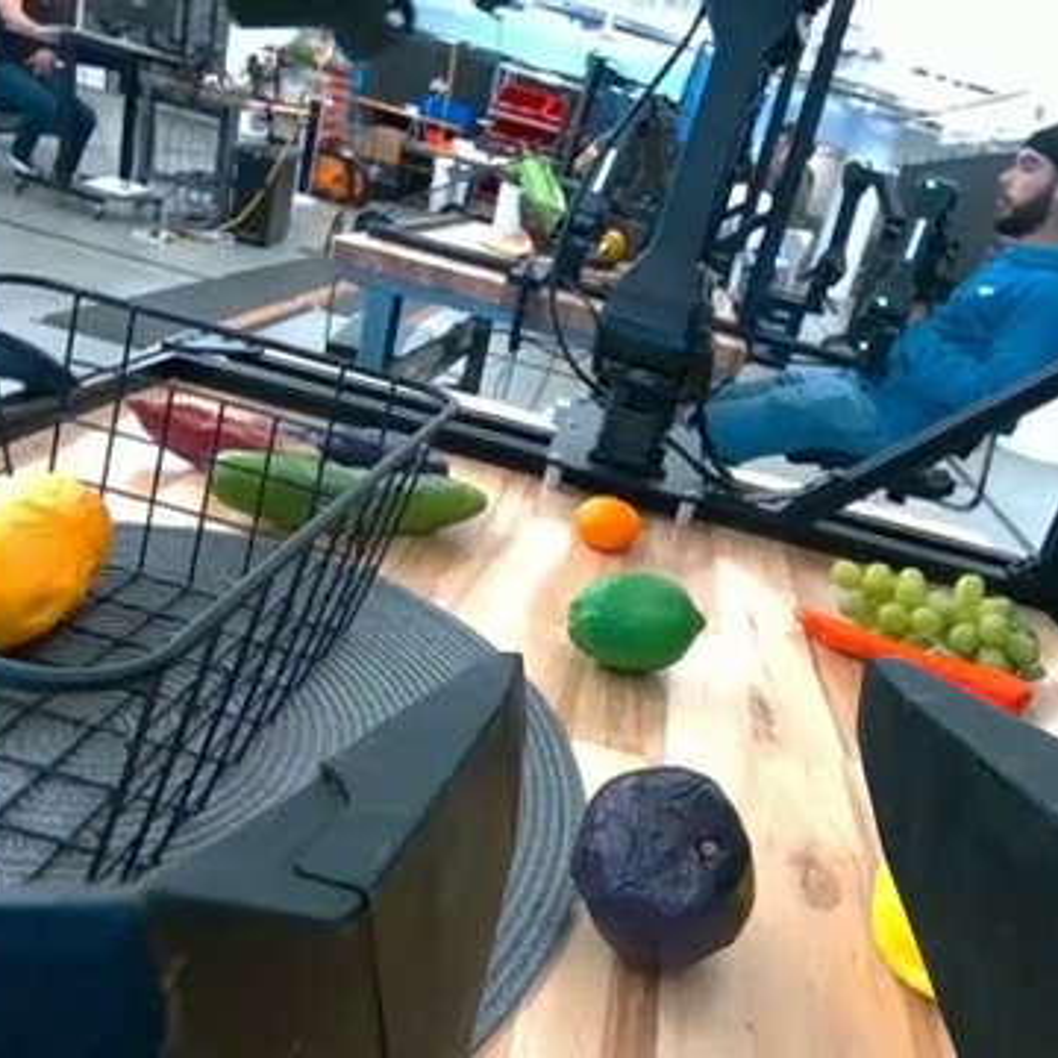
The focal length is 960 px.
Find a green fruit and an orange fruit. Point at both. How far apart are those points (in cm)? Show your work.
Green fruit: pixel (633, 621), depth ≈ 48.1 cm
Orange fruit: pixel (606, 518), depth ≈ 64.7 cm
Difference in the image plane ≈ 5.7 cm
Depth difference = 64.7 - 48.1 = 16.6 cm
Distance = sqrt(difference in the image plane^2 + depth difference^2) = sqrt(5.7^2 + 16.6^2) = 17.6 cm
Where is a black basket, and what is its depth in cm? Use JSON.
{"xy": [51, 733], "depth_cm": 34.2}
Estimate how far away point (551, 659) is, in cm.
49.1
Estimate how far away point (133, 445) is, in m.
0.598
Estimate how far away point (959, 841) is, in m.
0.082
